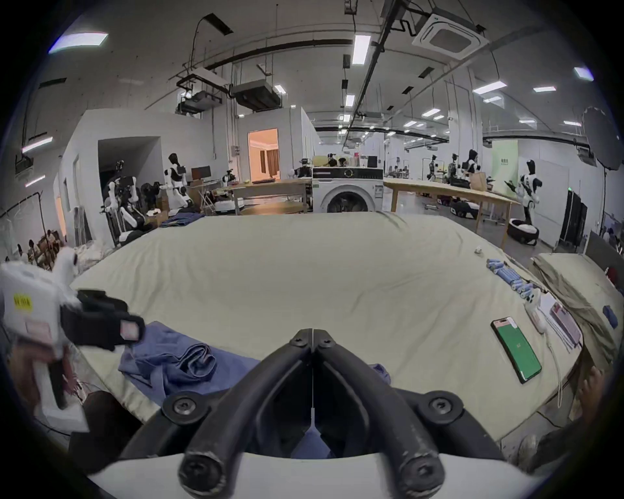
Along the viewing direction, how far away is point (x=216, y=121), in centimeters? 467.5 cm or so.
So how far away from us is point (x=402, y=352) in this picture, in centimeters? 24.5 cm.
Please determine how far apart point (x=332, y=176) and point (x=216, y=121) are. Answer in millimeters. It comes to 6005 mm.
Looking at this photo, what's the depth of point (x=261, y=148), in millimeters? I'd say 6095 mm.
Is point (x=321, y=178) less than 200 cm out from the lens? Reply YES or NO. YES.
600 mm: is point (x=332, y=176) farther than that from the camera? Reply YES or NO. YES.
